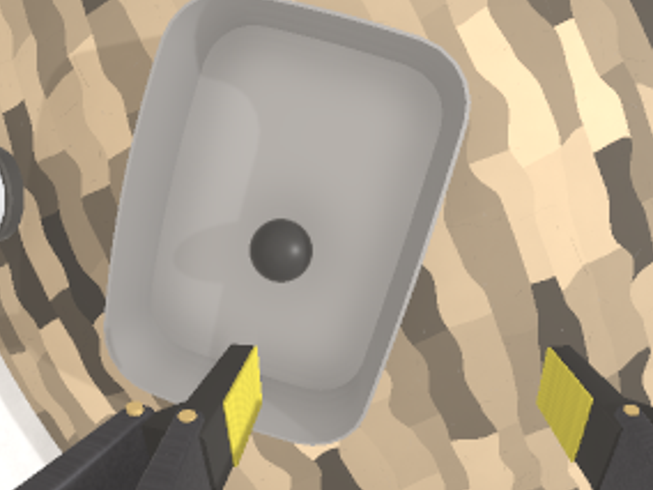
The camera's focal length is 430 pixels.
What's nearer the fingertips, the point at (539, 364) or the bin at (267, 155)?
the bin
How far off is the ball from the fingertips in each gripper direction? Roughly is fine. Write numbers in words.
seven centimetres to the left, one centimetre up, thirteen centimetres forward
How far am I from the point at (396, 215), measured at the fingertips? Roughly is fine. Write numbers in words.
seventeen centimetres
